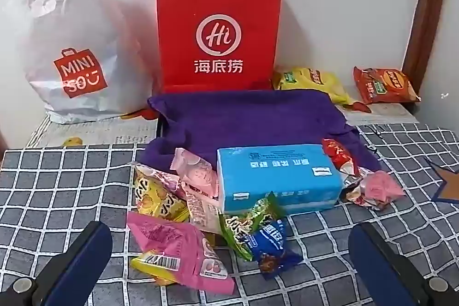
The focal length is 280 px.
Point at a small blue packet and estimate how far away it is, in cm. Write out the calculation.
Location: (267, 248)
Edge pixels: (254, 259), (285, 242)
Apparent size = √((285 - 254)² + (259 - 242)²) = 35 px
True size ≈ 3.9 cm
Distance from the camera = focal length × true size / apparent size = 280 × 3.9 / 35 = 31.2 cm
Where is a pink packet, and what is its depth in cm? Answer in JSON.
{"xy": [180, 248], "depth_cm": 25.6}
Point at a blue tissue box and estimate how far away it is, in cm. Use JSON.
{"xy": [303, 179], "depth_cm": 34.3}
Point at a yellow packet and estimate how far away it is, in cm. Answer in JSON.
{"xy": [298, 77], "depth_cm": 62.7}
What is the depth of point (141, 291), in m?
0.261
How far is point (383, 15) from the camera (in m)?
0.630
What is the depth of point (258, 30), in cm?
50.8
